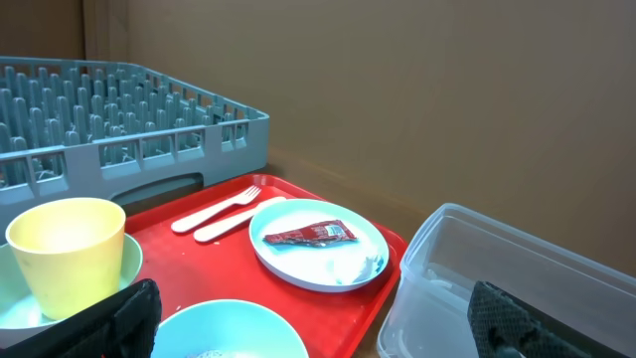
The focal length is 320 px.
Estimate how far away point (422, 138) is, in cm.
57.9
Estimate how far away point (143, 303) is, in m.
0.086
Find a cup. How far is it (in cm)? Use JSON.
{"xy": [65, 235], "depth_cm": 27.2}
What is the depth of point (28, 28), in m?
0.748
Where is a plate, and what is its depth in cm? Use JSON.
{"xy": [336, 268], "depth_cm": 39.4}
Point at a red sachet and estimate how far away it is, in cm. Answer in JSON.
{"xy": [325, 233], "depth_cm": 44.1}
